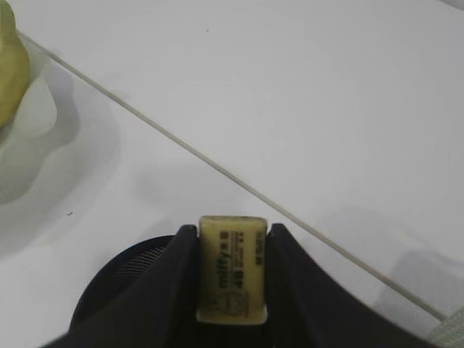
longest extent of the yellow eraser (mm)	33
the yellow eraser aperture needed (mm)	20
